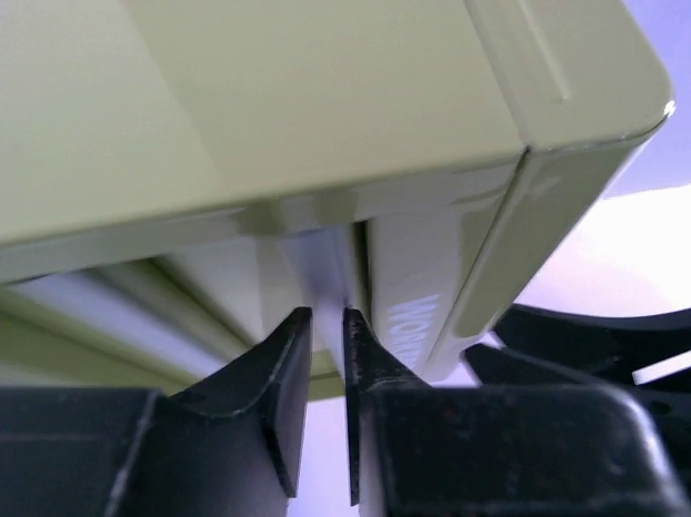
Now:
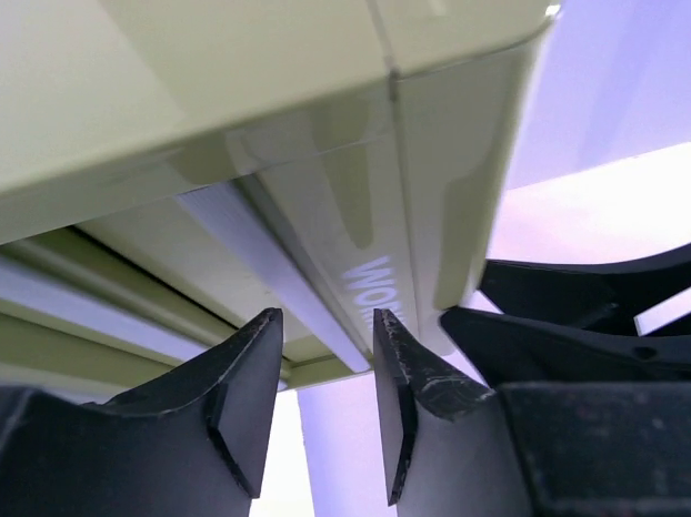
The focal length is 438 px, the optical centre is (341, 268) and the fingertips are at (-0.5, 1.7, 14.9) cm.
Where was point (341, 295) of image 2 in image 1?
[382, 325]
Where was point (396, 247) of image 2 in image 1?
[449, 289]
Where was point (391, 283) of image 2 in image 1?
[428, 317]
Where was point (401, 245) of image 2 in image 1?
[454, 287]
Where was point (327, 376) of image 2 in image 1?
[329, 393]
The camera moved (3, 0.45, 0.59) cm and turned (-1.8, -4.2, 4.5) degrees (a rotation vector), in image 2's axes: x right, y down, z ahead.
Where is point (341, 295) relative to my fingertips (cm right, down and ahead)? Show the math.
Same point in image 1: (382, 325)
Lens distortion: small
Without the rotation = (382, 325) rotated by (1.8, 4.2, -4.5) degrees = (418, 307)
Disparity in x = 418 - 341 = 77 px
Pixels from centre = 418 - 341 = 77 px
Depth = (focal length * move right - pixels from centre * move ahead) / disparity = (438 * 3 - 77 * 0.59) / 77 = (1314 - 45.43) / 77 = 1268.57 / 77 = 16.5 cm
Right of the camera = (x - centre x) * depth / focal length = (341 - 341) * 16.5 / 438 = 0.0 cm
Down from the camera = (y - centre y) * depth / focal length = (295 - 268) * 16.5 / 438 = 1.0 cm
From the fingertips = (right, down, depth) - fingertips = (0.0, 1.0, 16.5) - (-0.5, 1.7, 14.9) = (0.5, -0.7, 1.6) cm
If I closed now, would that point be between the fingertips? maybe
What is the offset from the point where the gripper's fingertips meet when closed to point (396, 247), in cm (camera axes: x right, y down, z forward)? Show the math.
Same point in image 1: (449, 289)
Lens distortion: small
Without the rotation = (449, 289) rotated by (1.8, 4.2, -4.5) degrees = (484, 266)
Disparity in x = 484 - 396 = 88 px
Pixels from centre = 484 - 341 = 143 px
Depth = (focal length * move right - pixels from centre * move ahead) / disparity = (438 * 3 - 143 * 0.59) / 88 = (1314 - 84.37) / 88 = 1229.63 / 88 = 14.0 cm
Right of the camera = (x - centre x) * depth / focal length = (396 - 341) * 14.0 / 438 = 1.8 cm
Down from the camera = (y - centre y) * depth / focal length = (247 - 268) * 14.0 / 438 = -0.7 cm
From the fingertips = (right, down, depth) - fingertips = (1.8, -0.7, 14.0) - (-0.5, 1.7, 14.9) = (2.3, -2.4, -0.9) cm
If I closed now, would that point be between the fingertips? no
